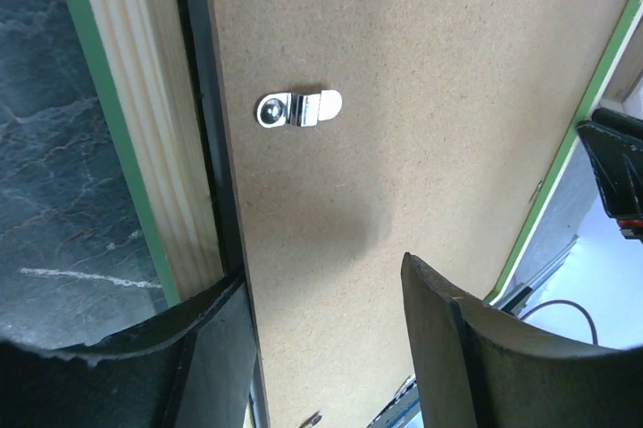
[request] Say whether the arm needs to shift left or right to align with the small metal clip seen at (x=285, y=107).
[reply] left
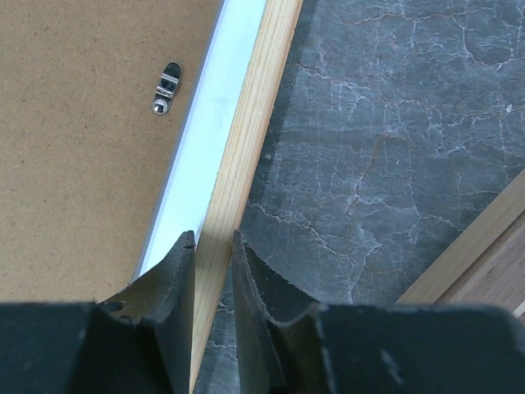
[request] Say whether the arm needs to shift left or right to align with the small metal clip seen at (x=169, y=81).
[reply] left
